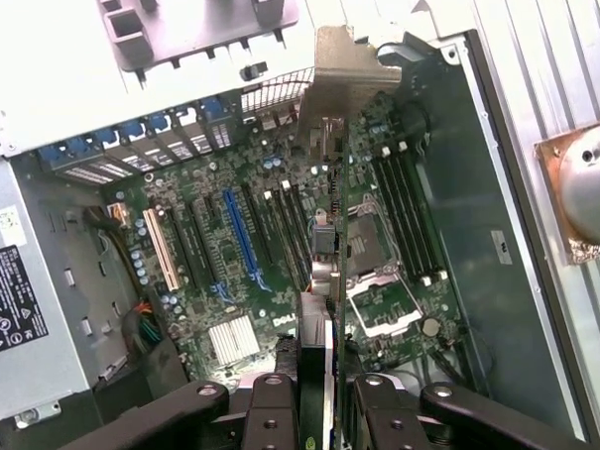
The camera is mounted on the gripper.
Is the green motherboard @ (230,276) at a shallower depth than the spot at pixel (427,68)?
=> No.
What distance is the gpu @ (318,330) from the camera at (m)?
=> 0.133 meters.
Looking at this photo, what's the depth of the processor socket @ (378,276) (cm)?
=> 42.6 centimeters.
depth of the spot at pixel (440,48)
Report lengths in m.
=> 0.290 meters.
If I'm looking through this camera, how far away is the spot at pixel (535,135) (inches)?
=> 18.9 inches.
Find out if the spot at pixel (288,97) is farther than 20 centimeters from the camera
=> Yes.
